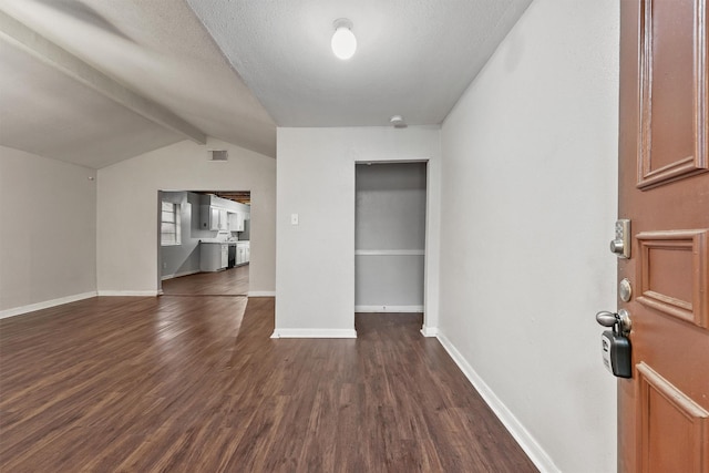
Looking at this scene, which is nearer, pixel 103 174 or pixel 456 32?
pixel 456 32

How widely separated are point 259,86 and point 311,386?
2.28 meters

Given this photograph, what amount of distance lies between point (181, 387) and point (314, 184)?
2.09 metres

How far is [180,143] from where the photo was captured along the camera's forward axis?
18.2 ft

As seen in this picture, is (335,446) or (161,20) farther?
(161,20)

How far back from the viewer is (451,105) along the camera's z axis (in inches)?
107

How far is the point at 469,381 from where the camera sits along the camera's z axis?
2240 millimetres

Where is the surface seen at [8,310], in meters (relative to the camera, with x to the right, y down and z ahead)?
(-4.52, 0.97, 4.02)

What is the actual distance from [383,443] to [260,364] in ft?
4.41

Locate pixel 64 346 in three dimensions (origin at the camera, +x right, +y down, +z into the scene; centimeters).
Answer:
(-280, 106, 298)

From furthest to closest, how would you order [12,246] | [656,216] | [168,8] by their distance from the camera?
1. [12,246]
2. [168,8]
3. [656,216]

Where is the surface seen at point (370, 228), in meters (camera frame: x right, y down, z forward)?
(0.23, -0.11, 4.42)

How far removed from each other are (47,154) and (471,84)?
5.75 meters

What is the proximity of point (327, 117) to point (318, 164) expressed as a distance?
1.58 ft

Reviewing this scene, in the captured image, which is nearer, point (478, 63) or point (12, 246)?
point (478, 63)

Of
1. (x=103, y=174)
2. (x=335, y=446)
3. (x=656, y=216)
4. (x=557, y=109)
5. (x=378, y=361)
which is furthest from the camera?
(x=103, y=174)

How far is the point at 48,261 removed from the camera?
4.58 metres

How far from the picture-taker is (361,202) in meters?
4.42

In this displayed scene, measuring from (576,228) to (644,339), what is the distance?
22.9 inches

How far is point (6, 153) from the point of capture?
400cm

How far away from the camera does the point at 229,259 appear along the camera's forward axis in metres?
9.68

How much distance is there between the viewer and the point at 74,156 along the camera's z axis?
4781mm

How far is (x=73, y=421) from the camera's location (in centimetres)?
179
